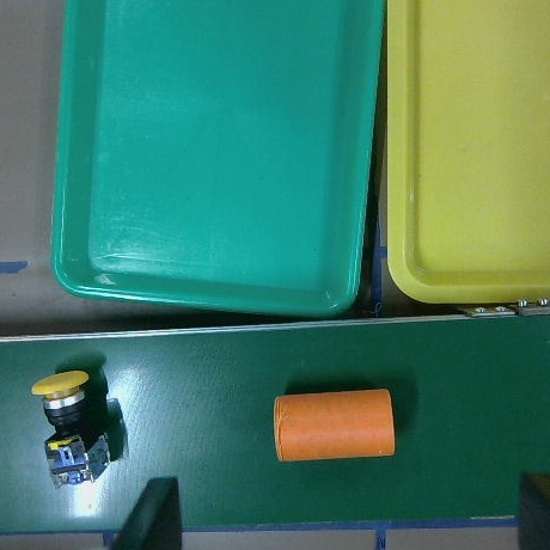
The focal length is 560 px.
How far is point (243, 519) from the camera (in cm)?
41.9
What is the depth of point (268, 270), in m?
0.471
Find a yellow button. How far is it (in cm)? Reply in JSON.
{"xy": [63, 382], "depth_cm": 39.9}
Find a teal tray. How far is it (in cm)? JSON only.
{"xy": [214, 134], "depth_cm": 46.4}
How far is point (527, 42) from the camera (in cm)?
44.8
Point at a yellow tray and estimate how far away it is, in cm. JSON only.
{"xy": [536, 158], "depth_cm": 45.5}
